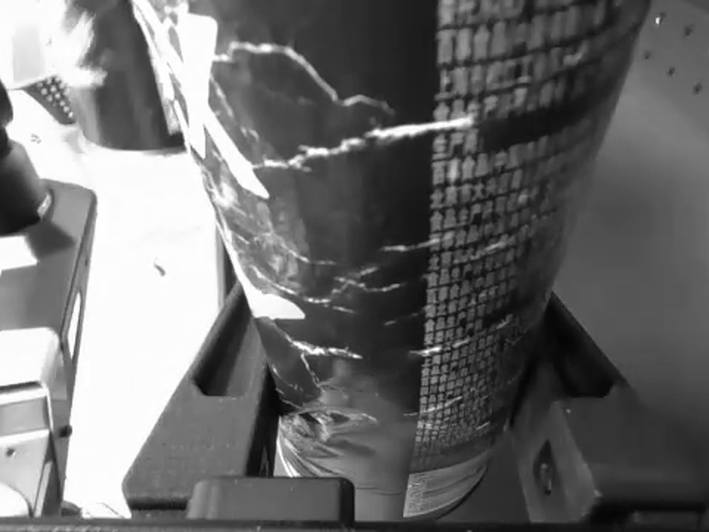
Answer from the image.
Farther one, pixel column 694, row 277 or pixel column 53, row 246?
pixel column 53, row 246
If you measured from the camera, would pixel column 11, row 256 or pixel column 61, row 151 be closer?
pixel column 11, row 256
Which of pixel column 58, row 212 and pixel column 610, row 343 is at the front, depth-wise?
pixel column 610, row 343
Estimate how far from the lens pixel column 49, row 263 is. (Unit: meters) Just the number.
0.455
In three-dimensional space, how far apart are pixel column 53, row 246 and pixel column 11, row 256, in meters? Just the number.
0.036
